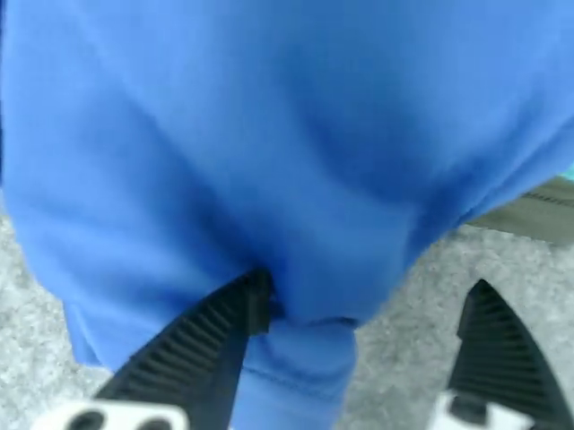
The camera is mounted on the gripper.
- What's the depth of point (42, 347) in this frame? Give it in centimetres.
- 19.5 centimetres.
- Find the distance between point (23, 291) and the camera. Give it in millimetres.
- 190 millimetres.
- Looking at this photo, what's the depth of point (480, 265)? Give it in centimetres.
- 18.0 centimetres.
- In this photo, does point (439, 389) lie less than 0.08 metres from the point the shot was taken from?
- No.
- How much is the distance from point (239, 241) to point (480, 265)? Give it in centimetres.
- 11.0 centimetres.
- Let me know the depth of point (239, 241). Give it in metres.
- 0.141 metres.
